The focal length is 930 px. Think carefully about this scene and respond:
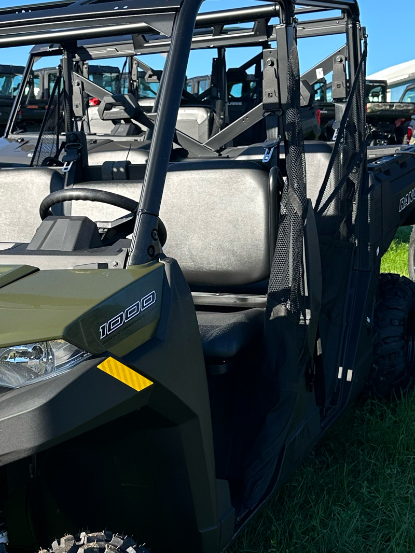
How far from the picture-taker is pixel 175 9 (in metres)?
2.82

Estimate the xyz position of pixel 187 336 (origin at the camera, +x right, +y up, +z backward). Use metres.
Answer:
(-0.06, -0.17, -2.67)

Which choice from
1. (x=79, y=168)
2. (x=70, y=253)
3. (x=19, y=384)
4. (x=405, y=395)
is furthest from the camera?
(x=405, y=395)

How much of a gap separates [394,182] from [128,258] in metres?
3.06

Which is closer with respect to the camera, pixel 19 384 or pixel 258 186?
pixel 19 384

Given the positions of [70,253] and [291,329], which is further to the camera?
[291,329]

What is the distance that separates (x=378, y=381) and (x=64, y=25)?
9.48 ft

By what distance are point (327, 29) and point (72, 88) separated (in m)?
1.34

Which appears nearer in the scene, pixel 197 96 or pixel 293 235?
pixel 293 235

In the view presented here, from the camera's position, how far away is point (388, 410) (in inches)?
201

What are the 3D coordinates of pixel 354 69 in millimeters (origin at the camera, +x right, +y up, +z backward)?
(683, 977, -4445)

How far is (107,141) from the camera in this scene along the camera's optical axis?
4231 mm

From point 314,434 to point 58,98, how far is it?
243cm

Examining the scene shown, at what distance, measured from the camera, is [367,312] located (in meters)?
4.60

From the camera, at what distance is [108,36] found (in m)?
3.00

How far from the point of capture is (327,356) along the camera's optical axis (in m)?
4.06

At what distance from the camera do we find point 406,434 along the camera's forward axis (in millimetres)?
4782

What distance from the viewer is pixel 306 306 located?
351cm

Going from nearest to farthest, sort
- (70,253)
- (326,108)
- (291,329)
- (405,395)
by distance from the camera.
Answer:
(70,253), (291,329), (405,395), (326,108)

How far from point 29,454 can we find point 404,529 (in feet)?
7.24

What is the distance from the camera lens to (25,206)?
3.78m

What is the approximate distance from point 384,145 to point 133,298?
15.9 ft

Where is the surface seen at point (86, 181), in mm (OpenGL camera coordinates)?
(-531, 417, -4052)
